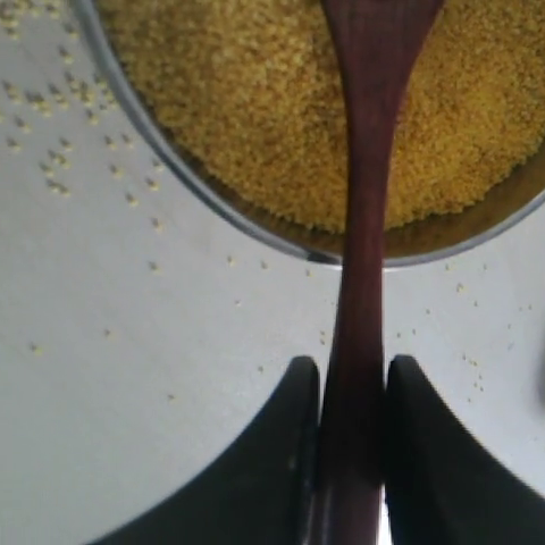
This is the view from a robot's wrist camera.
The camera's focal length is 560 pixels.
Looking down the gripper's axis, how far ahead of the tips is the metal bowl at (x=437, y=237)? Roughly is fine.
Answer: 1 inch
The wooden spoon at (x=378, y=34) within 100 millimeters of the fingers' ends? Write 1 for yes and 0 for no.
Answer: 1
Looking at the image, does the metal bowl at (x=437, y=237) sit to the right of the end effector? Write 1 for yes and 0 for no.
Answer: 1
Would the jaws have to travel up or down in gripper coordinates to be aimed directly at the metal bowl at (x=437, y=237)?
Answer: up
